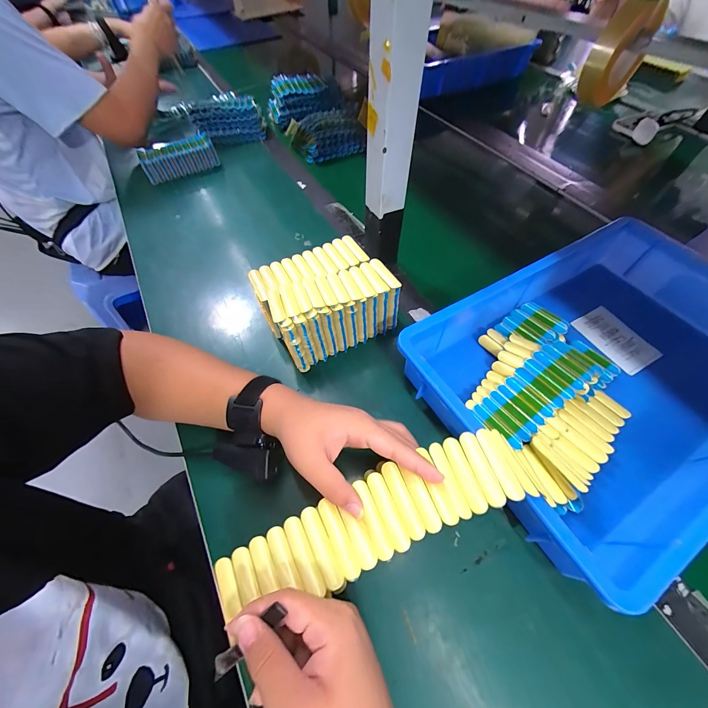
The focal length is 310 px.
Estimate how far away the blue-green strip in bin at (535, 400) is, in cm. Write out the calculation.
Edge pixels: (484, 426), (594, 351)
Physical span ≈ 16.4 cm
Span in the image = √((594 - 484)² + (426 - 351)²) = 133 px
Distance from the camera = focal length · physical span / span in the image = 310 · 16.4 / 133 = 38.2 cm
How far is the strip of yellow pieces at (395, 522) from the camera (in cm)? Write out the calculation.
Edge pixels: (221, 602), (518, 458)
Physical span ≈ 28.1 cm
Span in the image = √((518 - 221)² + (602 - 458)²) = 330 px
Distance from the camera = focal length · physical span / span in the image = 310 · 28.1 / 330 = 26.4 cm
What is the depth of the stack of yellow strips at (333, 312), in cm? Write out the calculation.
Edge pixels: (272, 331), (391, 271)
Physical span ≈ 18.5 cm
Span in the image = √((391 - 272)² + (331 - 271)²) = 133 px
Distance from the camera = focal length · physical span / span in the image = 310 · 18.5 / 133 = 43.1 cm
